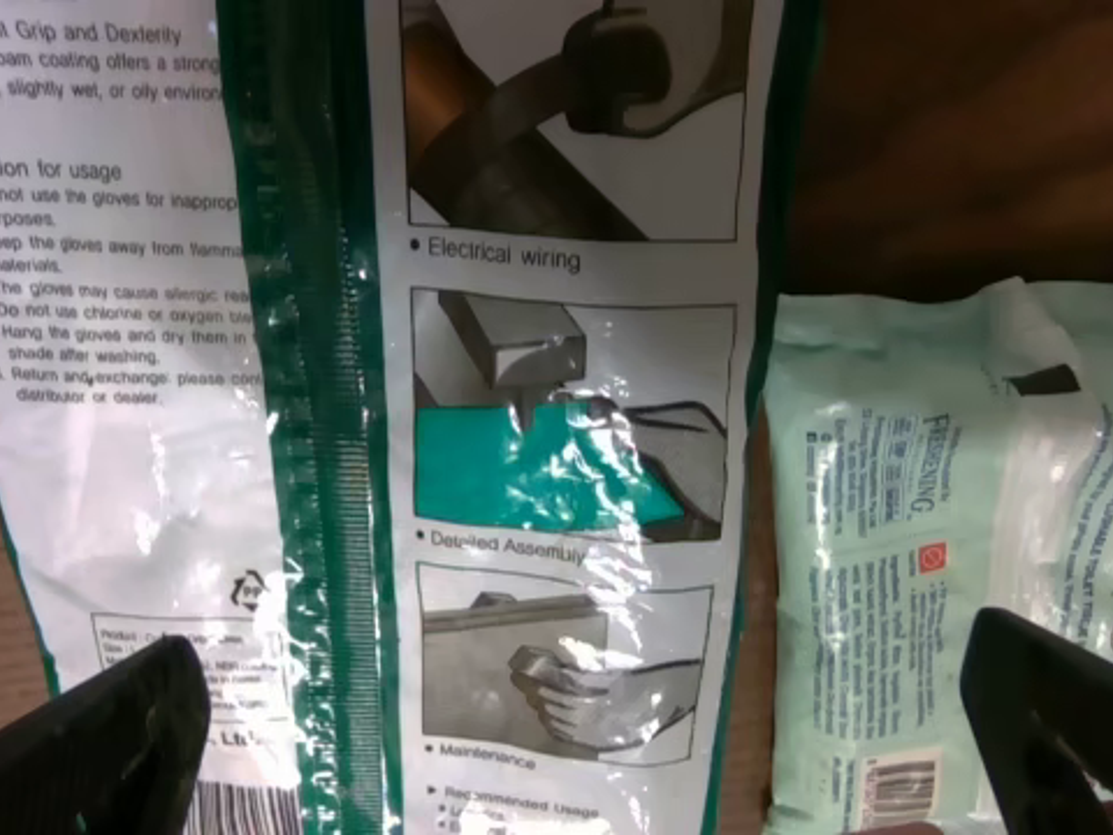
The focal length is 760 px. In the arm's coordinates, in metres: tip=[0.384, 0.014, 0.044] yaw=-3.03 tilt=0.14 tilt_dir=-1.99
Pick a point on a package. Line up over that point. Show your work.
Package: pixel (518, 158)
Going straight down, the gripper lands at: (552, 565)
Gap right in the image ≈ -0.005 m
Gap up in the image ≈ 0.064 m
Image right, in the arm's axes = (cos(yaw), sin(yaw)) = (cos(-3.03), sin(-3.03)) = (-0.994, -0.111)
Image up, in the arm's axes = (-sin(yaw), cos(yaw)) = (0.111, -0.994)
Move = gap right × image right + gap up × image up = -0.005 × (-0.994, -0.111) + 0.064 × (0.111, -0.994) = (0.012, -0.063) m
Target = tip + move = (0.384, 0.014) + (0.012, -0.063) = (0.396, -0.049) m
Length of the move = √(0.012² + (-0.063)²) = 0.064 m
Lined up already (within 0.02 m)? 0.064 ≥ 0.02, so no
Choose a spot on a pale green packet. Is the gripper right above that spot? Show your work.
Pale green packet: pixel (930, 409)
Going straight down, the gripper lands at: (552, 565)
Gap right in the image ≈ 0.061 m
Gap up in the image ≈ 0.025 m
Image right, in the arm's axes = (cos(yaw), sin(yaw)) = (cos(-3.03), sin(-3.03)) = (-0.994, -0.111)
Image up, in the arm's axes = (-sin(yaw), cos(yaw)) = (0.111, -0.994)
Move = gap right × image right + gap up × image up = 0.061 × (-0.994, -0.111) + 0.025 × (0.111, -0.994) = (-0.058, -0.032) m
Target = tip + move = (0.384, 0.014) + (-0.058, -0.032) = (0.326, -0.018) m
Length of the move = √((-0.058)² + (-0.032)²) = 0.066 m
Lined up (within 0.02 m)? 0.066 ≥ 0.02, so no
